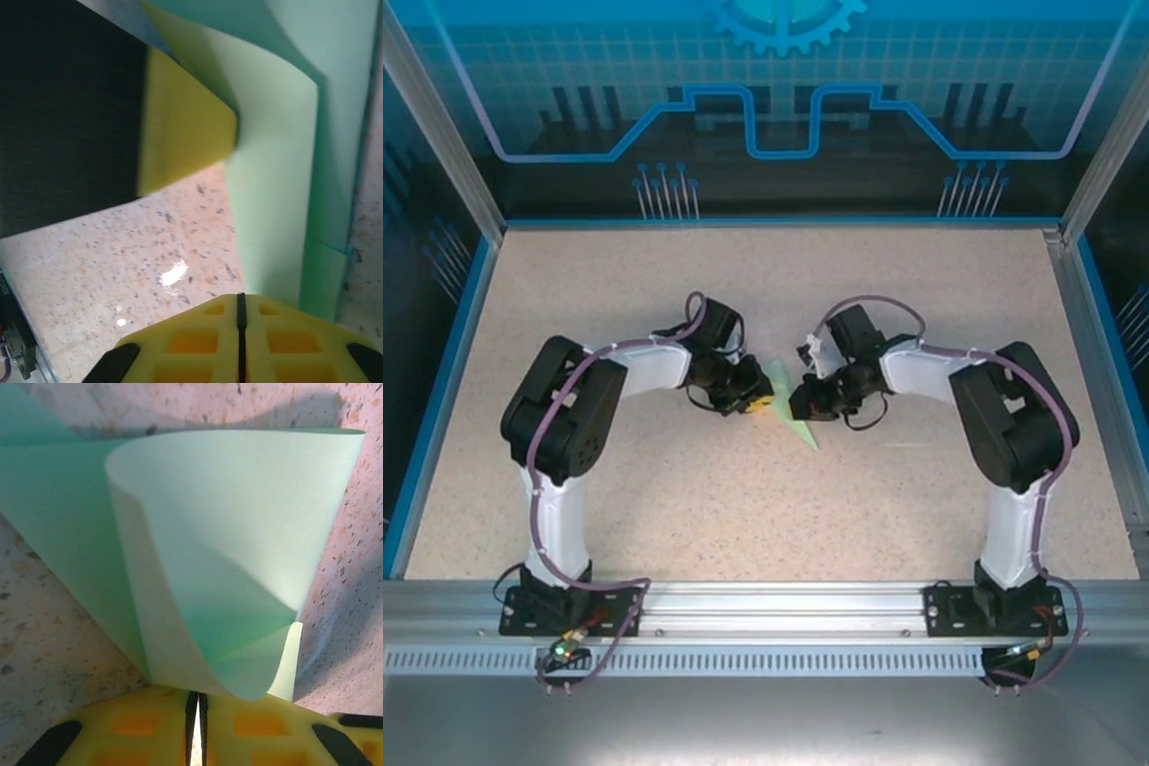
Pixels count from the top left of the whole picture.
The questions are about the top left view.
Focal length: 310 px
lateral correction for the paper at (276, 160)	right
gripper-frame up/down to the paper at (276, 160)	3.9cm up
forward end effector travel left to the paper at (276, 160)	2.4cm
